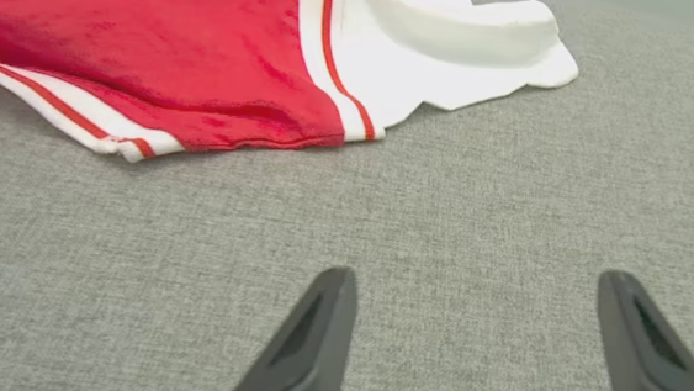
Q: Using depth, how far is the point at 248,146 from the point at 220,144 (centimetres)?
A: 1.0cm
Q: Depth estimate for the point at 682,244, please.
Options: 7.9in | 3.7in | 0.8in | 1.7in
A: 7.9in
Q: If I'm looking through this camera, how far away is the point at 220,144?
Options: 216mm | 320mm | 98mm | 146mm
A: 216mm
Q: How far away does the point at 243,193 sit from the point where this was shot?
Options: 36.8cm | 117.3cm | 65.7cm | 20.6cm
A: 20.6cm
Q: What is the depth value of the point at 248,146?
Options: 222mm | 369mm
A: 222mm
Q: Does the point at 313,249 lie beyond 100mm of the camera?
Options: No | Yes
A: Yes
